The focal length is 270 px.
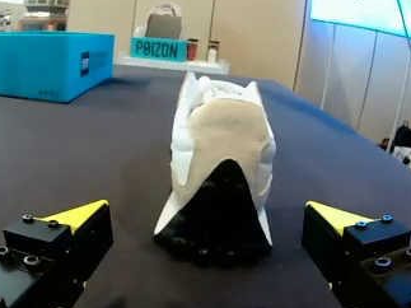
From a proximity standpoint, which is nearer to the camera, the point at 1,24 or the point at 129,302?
the point at 129,302

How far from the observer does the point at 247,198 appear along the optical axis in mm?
171

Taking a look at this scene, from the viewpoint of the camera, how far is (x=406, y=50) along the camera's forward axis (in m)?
1.983

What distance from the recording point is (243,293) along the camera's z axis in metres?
0.171

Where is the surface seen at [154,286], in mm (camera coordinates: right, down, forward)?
(-34, 93, 168)

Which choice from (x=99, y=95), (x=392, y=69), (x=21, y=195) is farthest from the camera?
(x=392, y=69)

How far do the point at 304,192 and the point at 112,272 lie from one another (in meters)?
0.228

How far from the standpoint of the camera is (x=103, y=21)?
2343 millimetres

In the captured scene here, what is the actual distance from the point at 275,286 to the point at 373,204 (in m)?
0.187

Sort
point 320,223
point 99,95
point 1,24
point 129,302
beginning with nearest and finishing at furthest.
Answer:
point 320,223
point 129,302
point 99,95
point 1,24

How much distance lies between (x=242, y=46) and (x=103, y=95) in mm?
1875

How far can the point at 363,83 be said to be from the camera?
221.6cm

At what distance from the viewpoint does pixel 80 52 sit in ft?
1.712

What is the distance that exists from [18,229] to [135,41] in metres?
1.921

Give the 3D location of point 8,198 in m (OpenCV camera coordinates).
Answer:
(-0.189, 0.054, 0.208)

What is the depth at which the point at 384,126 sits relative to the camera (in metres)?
2.366

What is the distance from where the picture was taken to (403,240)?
6.8cm

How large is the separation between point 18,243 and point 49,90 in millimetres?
514

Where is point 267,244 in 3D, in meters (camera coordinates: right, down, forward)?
(0.048, 0.073, 0.200)

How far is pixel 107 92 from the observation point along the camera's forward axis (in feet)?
2.046

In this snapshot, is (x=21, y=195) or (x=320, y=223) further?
(x=21, y=195)

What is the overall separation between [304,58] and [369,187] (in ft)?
6.938

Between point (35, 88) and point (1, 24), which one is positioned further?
point (1, 24)
